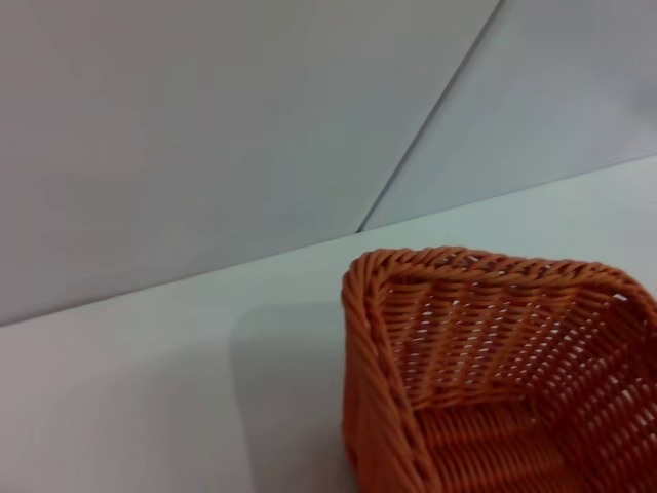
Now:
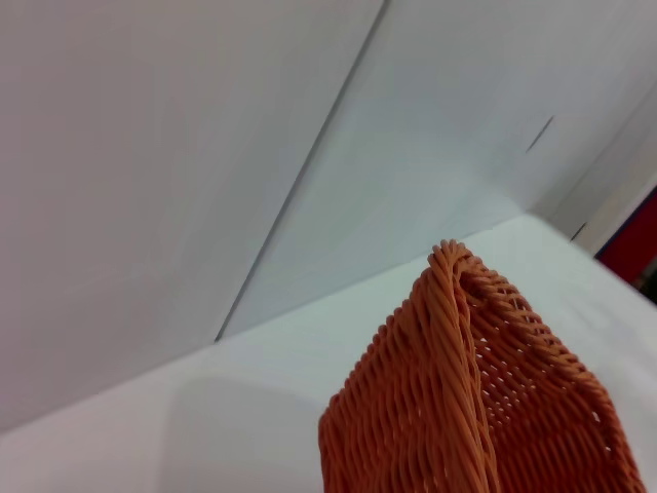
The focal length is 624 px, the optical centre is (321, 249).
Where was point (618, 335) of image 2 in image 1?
out of view
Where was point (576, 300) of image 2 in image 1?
out of view
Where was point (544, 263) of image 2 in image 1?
out of view
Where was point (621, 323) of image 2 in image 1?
out of view
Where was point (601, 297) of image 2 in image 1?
out of view
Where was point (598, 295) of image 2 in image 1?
out of view
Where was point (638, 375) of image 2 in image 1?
out of view
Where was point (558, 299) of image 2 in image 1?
out of view
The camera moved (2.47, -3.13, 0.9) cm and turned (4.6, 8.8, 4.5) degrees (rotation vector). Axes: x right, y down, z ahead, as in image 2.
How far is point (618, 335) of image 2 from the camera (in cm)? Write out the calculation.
Match in image 1: out of view, so can't triangulate
Depth by eye: about 72.4 cm
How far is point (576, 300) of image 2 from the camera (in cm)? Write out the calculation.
Match in image 1: out of view, so can't triangulate
Depth by eye: about 74.7 cm
